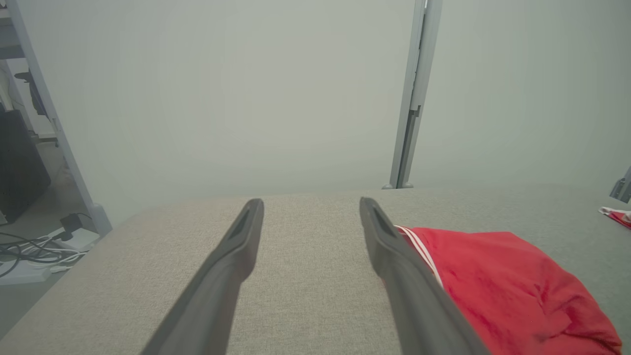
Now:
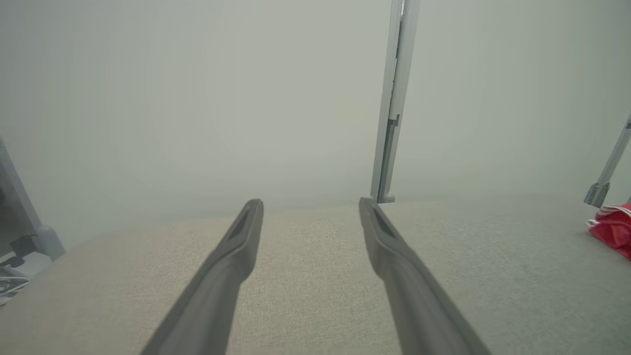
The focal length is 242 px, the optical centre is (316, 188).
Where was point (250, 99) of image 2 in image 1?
[279, 90]
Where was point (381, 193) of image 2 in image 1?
[401, 178]
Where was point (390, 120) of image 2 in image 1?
[411, 111]
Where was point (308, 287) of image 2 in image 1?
[334, 250]
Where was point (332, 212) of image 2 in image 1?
[353, 193]
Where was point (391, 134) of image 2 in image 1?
[412, 124]
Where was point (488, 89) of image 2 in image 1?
[511, 80]
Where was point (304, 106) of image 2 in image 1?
[329, 96]
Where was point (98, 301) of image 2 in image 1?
[161, 255]
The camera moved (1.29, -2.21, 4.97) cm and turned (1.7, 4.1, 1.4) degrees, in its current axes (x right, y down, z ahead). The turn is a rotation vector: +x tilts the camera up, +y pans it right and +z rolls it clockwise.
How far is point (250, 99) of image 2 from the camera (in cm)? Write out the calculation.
In image 1: (279, 90)
Lens distortion: small
Without the rotation = (279, 90) rotated by (-1.7, -4.1, -1.4) degrees = (259, 98)
Shift in x = 259 - 250 = 9 px, too small to triangulate
Depth ~ 63.3 cm
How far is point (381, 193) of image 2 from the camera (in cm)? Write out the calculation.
In image 1: (401, 178)
Lens distortion: small
Without the rotation = (401, 178) rotated by (-1.7, -4.1, -1.4) degrees = (382, 184)
Shift in y = 184 - 193 = -9 px, too small to triangulate
Depth ~ 83.8 cm
